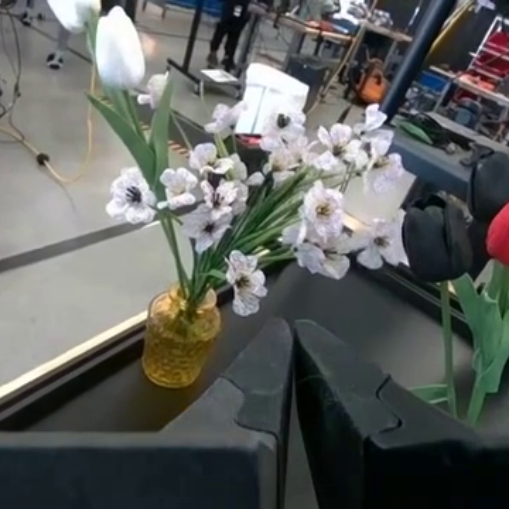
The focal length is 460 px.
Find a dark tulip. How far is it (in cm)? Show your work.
Position in the image: (434, 228)
Endpoints: (427, 197), (444, 280)
Size in the image = sqrt((444 - 427)^2 + (280 - 197)^2) = 85 px
Real size: about 4.5 cm
Depth = focal length * real size / size in the image = 460 * 4.5 / 85 = 24.4 cm
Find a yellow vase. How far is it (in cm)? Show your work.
Position in the image: (183, 330)
Endpoints: (146, 333), (213, 342)
Size in the image = sqrt((213 - 146)^2 + (342 - 333)^2) = 68 px
Real size: about 6.4 cm
Depth = focal length * real size / size in the image = 460 * 6.4 / 68 = 43.3 cm
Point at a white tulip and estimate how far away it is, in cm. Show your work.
Position in the image: (120, 51)
Endpoints: (95, 54), (141, 44)
Size in the image = sqrt((141 - 95)^2 + (54 - 44)^2) = 47 px
Real size: about 3.0 cm
Depth = focal length * real size / size in the image = 460 * 3.0 / 47 = 29.4 cm
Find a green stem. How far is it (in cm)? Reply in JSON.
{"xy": [443, 284], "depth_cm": 26.3}
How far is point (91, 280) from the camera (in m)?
1.833
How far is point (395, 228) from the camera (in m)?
0.289
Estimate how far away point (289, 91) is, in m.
3.181
